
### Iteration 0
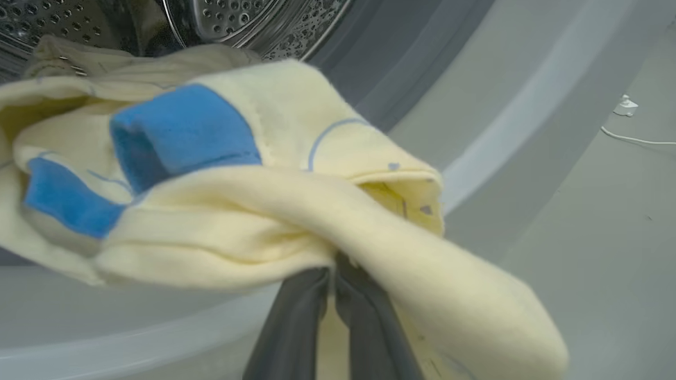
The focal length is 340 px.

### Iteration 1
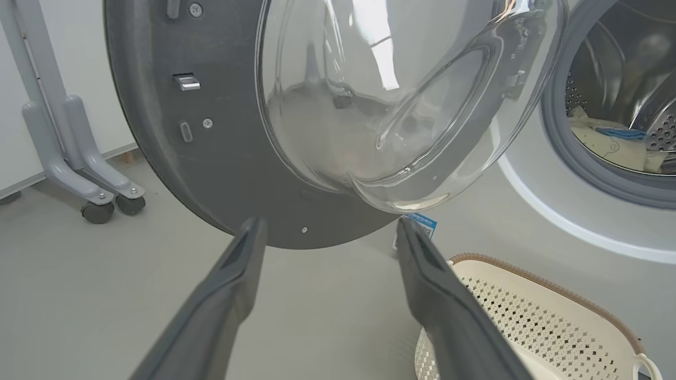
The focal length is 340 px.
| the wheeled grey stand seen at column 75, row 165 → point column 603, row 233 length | 1039 mm |
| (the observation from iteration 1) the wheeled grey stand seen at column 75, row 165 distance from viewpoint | 749 mm |
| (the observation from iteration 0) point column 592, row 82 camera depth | 176 mm |
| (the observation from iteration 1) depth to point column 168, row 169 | 241 mm |
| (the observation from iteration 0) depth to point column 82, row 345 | 185 mm |
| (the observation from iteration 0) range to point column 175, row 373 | 216 mm |
